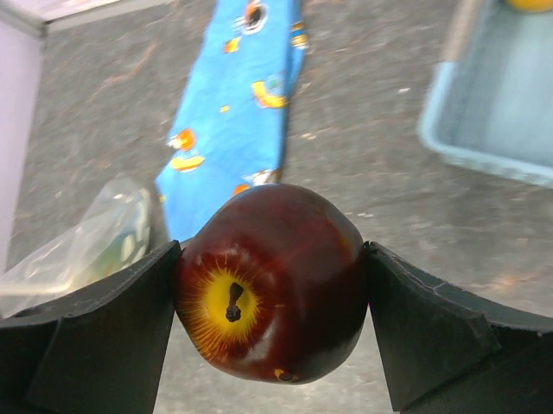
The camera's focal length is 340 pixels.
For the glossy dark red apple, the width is 6.9 centimetres.
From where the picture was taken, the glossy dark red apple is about 10.6 centimetres away.
